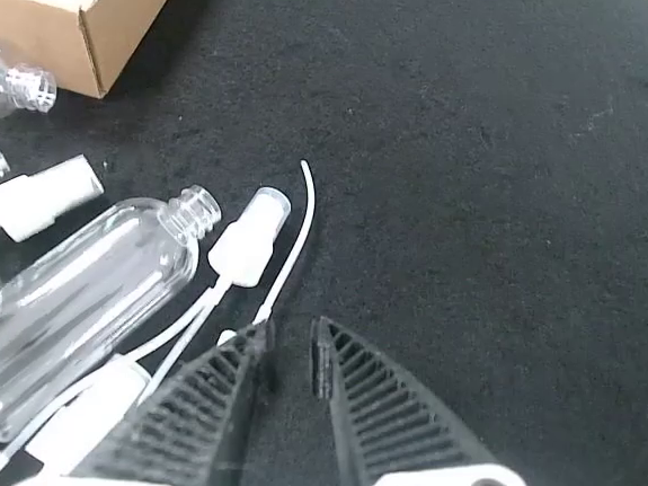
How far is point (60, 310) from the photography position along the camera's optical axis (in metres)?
0.175

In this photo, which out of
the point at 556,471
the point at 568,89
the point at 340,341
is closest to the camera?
the point at 340,341

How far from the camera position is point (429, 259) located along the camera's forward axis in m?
0.227

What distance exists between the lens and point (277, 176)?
9.37 inches

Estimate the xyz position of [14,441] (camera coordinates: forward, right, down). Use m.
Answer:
(0.171, -0.104, 0.067)

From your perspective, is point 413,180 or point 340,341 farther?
point 413,180

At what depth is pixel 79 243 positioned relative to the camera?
0.612ft

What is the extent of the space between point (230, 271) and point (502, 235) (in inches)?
4.98

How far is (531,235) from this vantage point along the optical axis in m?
0.241

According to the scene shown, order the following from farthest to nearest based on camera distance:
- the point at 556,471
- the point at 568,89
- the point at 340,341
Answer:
the point at 568,89, the point at 556,471, the point at 340,341

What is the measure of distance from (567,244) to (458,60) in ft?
0.389

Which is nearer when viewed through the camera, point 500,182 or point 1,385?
point 1,385

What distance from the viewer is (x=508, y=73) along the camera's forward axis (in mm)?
287

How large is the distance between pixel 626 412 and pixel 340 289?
13.0 cm

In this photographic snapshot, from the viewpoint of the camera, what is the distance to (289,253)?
223mm

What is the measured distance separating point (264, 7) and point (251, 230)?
14.4cm

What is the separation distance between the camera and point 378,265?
223mm

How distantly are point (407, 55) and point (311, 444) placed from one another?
0.680 feet

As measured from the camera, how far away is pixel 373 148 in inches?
9.87

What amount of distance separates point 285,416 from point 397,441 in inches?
4.38

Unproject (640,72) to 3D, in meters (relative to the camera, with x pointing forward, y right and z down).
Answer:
(0.313, 0.194, -0.104)

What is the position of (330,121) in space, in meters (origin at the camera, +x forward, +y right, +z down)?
(0.255, 0.003, -0.061)
